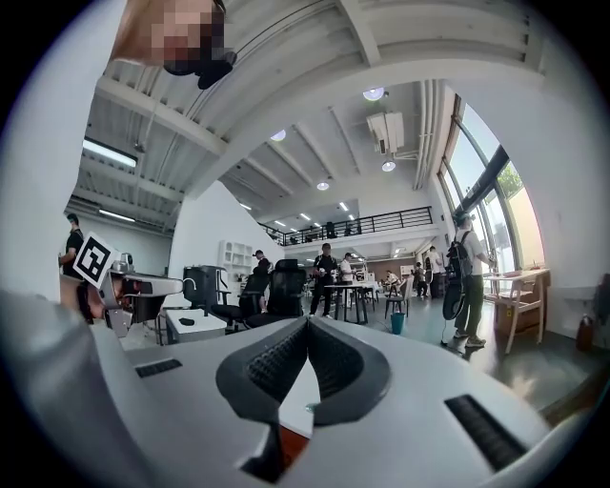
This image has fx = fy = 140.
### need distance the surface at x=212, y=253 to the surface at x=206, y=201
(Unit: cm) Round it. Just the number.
143

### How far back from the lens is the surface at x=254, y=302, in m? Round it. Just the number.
1.60

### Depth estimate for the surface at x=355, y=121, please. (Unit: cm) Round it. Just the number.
425

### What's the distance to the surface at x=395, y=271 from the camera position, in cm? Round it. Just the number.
717

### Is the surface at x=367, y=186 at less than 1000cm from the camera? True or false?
true

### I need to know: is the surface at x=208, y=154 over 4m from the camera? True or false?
false

